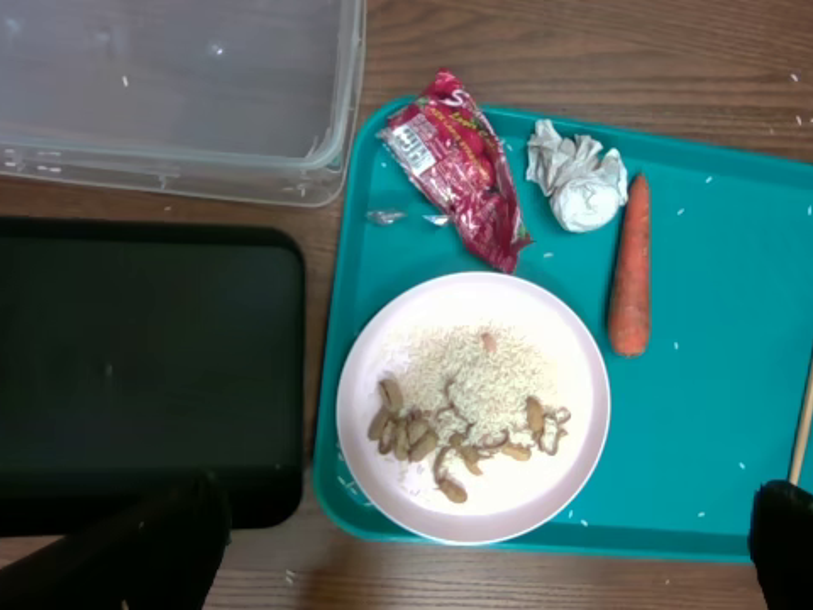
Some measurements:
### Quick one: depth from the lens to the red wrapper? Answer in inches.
Around 14 inches

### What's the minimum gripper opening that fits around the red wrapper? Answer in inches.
Around 2 inches

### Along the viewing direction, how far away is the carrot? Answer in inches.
Around 15 inches

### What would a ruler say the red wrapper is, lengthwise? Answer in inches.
Around 5 inches

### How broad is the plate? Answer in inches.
Around 7 inches

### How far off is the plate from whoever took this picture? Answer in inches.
Around 15 inches

